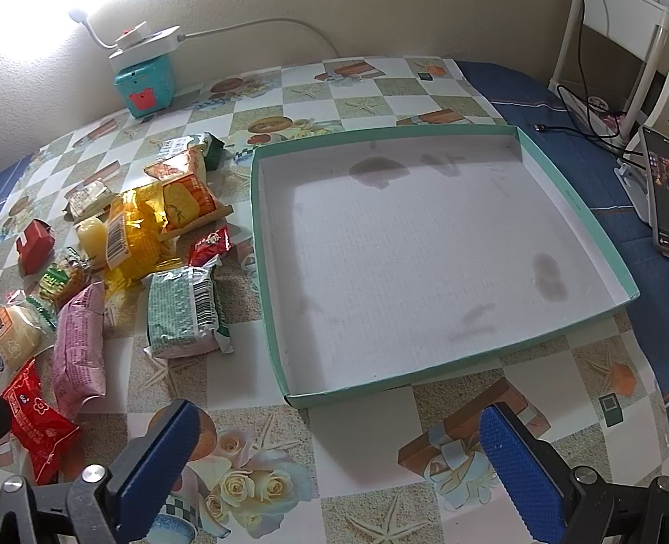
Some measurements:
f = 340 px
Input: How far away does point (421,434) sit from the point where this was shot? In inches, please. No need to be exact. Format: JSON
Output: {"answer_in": 7}
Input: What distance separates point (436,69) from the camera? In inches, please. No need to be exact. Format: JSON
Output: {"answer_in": 18}
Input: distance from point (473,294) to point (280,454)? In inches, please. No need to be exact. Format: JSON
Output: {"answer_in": 7}
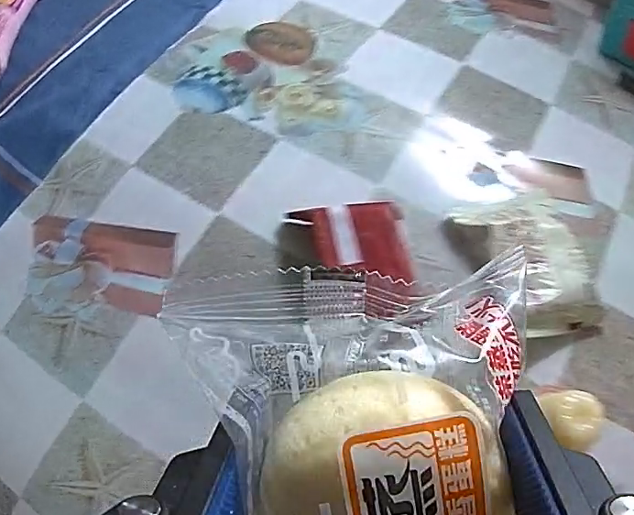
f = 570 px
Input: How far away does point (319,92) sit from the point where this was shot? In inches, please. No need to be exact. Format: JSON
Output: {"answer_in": 14}
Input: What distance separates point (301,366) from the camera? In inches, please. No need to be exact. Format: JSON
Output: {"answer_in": 4}
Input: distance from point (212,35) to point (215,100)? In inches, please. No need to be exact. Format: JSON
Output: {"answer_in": 3}
